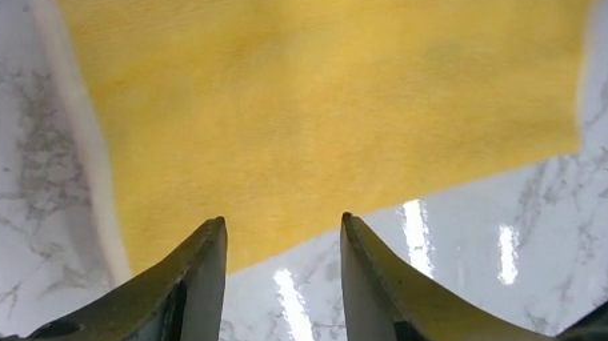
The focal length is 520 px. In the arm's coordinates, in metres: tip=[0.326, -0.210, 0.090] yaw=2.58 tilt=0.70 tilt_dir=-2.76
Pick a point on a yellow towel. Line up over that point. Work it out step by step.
Yellow towel: pixel (280, 87)
Where the gripper would land: (214, 166)
Offset right in the picture ≈ 0.028 m
Offset up in the picture ≈ 0.028 m
Picture right, in the arm's axes = (cos(yaw), sin(yaw)) = (cos(2.58), sin(2.58)) = (-0.846, 0.533)
Picture up, in the arm's axes = (-sin(yaw), cos(yaw)) = (-0.533, -0.846)
Move = offset right × picture right + offset up × picture up = 0.028 × (-0.846, 0.533) + 0.028 × (-0.533, -0.846) = (-0.039, -0.009) m
New position = tip + move = (0.326, -0.210) + (-0.039, -0.009) = (0.287, -0.219) m
Length of the move = √((-0.039)² + (-0.009)²) = 0.040 m
Lined up before moving (within 0.02 m)? 0.040 ≥ 0.02, so no
